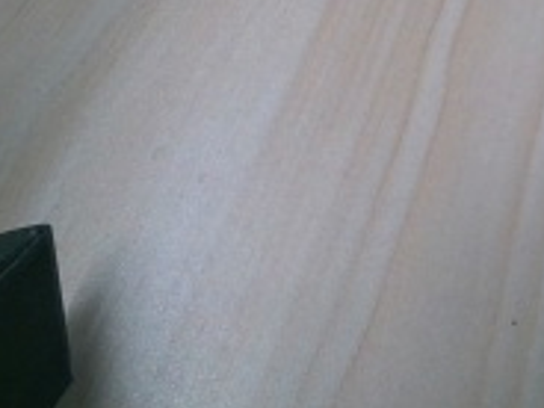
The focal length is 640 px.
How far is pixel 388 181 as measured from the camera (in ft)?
0.370

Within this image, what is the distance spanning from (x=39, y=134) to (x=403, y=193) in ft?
0.219

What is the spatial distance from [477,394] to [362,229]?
0.032m

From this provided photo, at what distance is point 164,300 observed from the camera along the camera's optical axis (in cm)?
10.5

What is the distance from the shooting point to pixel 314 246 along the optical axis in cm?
10.8

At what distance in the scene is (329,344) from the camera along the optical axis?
10.0 centimetres

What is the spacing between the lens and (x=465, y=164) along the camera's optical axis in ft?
0.373

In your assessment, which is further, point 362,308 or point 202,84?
point 202,84

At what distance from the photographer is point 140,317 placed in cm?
10.4

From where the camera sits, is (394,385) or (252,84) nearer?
(394,385)

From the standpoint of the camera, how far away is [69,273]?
0.108 m

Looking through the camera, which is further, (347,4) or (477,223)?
(347,4)

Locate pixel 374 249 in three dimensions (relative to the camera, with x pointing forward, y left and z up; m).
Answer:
(0.107, -0.017, -0.008)

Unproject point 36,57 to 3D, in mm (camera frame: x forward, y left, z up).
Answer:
(128, 46, 29)

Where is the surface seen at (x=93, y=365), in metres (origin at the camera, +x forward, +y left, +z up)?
(0.101, 0.027, -0.025)

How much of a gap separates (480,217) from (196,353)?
5.3 cm

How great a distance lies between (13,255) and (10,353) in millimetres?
11

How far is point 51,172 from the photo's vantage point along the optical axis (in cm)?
11.6

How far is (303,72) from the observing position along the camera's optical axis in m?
0.124

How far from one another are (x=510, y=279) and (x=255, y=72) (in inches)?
2.39
